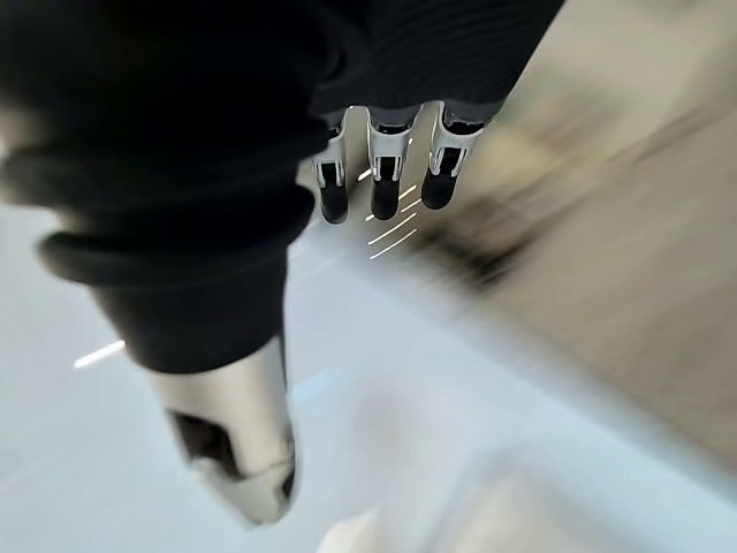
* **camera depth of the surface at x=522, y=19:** 6.9 cm
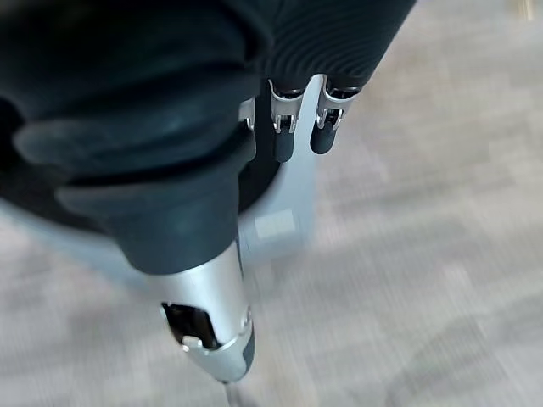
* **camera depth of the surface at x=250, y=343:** 10.2 cm
